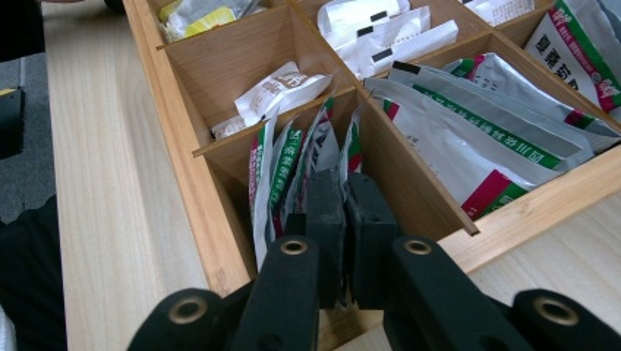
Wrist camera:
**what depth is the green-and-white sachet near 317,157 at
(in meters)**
0.118m

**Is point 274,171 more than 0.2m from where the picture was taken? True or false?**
false

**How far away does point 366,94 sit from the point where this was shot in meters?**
0.128m

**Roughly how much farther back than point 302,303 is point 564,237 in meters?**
0.114m

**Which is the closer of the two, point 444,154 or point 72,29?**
point 444,154

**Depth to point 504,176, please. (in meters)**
0.112m

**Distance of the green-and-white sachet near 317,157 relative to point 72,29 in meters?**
0.312m

